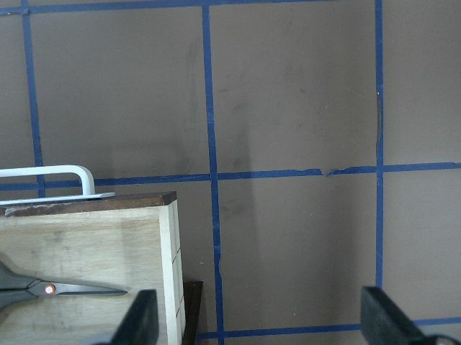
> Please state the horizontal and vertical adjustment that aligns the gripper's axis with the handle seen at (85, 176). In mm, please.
You'd move 155 mm to the left and 40 mm up.
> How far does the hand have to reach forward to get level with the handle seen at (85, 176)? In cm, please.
Estimated 16.8 cm.
